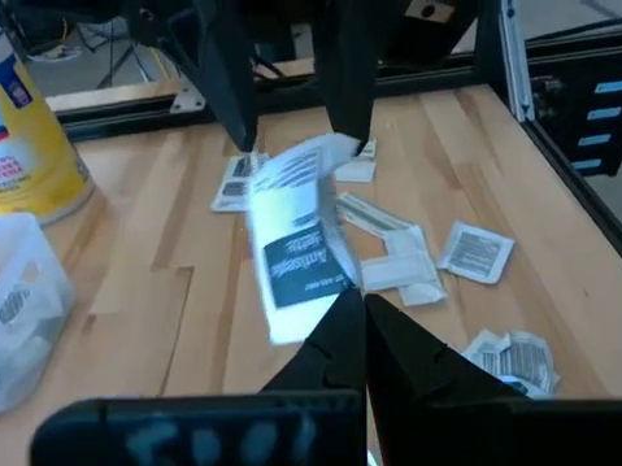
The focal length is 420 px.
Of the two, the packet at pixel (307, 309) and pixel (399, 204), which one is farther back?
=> Comparing pixel (399, 204) and the packet at pixel (307, 309), the more distant object is pixel (399, 204).
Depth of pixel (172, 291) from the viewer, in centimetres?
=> Seen from the camera, pixel (172, 291) lies at a depth of 37.5 centimetres.
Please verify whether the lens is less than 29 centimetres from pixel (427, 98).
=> no
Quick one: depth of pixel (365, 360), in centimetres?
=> From where the picture was taken, pixel (365, 360) is about 7.1 centimetres away.
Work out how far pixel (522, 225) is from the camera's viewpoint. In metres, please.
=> Pixel (522, 225) lies at roughly 0.367 metres from the camera.
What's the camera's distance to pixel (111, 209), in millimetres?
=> The camera sees pixel (111, 209) at a depth of 481 millimetres.
